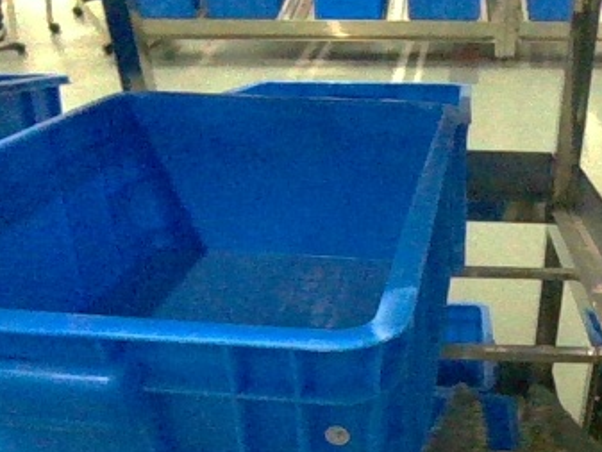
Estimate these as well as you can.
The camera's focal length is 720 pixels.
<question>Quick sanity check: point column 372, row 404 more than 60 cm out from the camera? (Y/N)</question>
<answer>N</answer>
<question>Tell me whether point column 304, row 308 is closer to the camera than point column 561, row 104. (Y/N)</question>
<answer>Y</answer>
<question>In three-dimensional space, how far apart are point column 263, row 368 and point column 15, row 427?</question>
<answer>About 12.0 cm apart.</answer>
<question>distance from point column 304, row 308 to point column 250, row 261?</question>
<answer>Roughly 10.7 cm.</answer>
